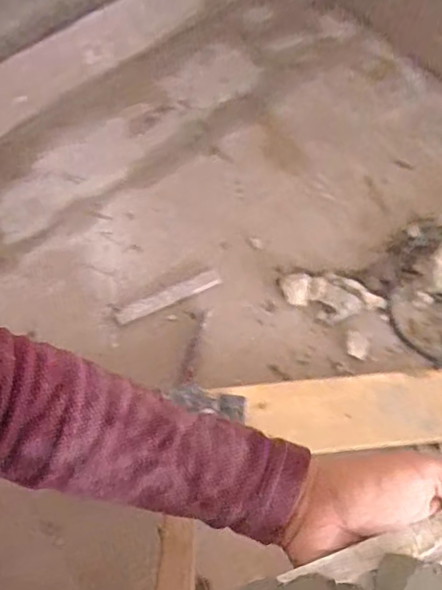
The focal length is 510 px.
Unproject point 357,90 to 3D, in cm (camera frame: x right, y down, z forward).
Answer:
(19.3, -28.2, 89.0)

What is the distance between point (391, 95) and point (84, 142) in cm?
46.6

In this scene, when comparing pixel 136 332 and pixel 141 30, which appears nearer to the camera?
pixel 136 332

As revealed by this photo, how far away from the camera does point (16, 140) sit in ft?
2.448

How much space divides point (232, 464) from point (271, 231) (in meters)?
0.490

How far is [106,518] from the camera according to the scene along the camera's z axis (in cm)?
50.9

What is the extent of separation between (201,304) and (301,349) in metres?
0.136

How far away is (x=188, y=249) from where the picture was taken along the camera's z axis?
0.711 meters

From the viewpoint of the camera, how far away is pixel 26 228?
69.4cm

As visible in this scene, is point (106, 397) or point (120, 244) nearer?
point (106, 397)

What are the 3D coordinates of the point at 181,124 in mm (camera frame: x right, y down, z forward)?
(-63, -228, 815)

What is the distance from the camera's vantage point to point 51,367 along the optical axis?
280mm

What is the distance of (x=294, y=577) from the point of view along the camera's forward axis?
0.844 feet

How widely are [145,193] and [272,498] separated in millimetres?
551

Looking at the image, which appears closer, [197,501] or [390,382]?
[197,501]

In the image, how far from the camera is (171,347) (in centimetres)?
65.5

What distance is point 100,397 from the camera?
27.7 centimetres

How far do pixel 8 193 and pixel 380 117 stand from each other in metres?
0.551

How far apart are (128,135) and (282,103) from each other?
0.236 metres

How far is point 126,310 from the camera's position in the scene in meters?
0.644

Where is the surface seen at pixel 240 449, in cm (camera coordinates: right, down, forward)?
(1.1, 9.1, 28.8)

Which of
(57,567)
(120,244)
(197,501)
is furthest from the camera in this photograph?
(120,244)

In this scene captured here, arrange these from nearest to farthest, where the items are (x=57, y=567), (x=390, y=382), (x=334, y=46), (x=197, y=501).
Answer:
(x=197, y=501) → (x=57, y=567) → (x=390, y=382) → (x=334, y=46)
